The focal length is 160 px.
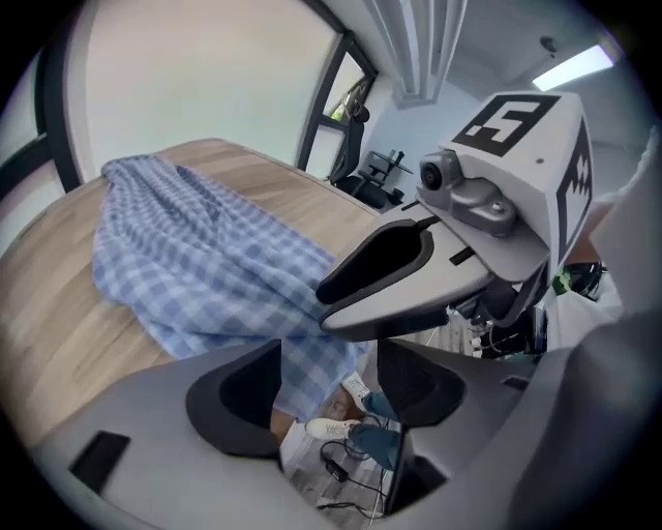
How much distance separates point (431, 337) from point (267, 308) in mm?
1479

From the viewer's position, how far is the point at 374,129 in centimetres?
205.6

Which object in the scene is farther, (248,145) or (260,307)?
(248,145)

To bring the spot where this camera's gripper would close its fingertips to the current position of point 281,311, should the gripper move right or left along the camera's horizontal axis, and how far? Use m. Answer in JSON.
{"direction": "left", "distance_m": 0.050}

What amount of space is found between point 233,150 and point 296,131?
1.207m

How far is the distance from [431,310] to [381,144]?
3.045m

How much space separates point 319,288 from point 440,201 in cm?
12.3

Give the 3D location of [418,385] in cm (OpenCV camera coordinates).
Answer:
(3.0, 4.3, 4.3)

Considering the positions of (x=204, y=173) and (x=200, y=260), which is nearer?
(x=200, y=260)

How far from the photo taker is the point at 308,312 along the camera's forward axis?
5.25 inches

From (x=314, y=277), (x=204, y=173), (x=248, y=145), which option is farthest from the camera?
(x=248, y=145)

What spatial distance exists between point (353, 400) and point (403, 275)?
0.953 metres

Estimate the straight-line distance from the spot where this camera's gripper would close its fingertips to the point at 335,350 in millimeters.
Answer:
31

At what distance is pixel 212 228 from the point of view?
0.527 ft

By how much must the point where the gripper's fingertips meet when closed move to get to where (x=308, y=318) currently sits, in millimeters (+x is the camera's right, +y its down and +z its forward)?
(-29, -8, 19)

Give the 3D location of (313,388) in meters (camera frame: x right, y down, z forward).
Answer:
(-0.015, 0.097, 0.103)

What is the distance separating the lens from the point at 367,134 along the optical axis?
1.836 metres

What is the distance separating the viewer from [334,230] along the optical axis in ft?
0.859

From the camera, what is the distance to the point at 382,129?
2.034 metres

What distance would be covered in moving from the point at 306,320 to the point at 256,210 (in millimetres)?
186

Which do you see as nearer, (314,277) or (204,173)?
(314,277)

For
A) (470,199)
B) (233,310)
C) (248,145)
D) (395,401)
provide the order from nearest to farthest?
(395,401)
(470,199)
(233,310)
(248,145)

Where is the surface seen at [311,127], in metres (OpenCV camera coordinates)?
(-0.203, -1.305, 1.202)

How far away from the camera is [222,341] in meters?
0.093

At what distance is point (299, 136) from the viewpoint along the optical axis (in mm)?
1259

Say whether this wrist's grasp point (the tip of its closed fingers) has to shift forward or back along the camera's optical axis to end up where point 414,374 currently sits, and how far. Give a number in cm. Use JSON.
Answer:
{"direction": "back", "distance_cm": 6.4}

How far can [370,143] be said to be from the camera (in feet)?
7.338
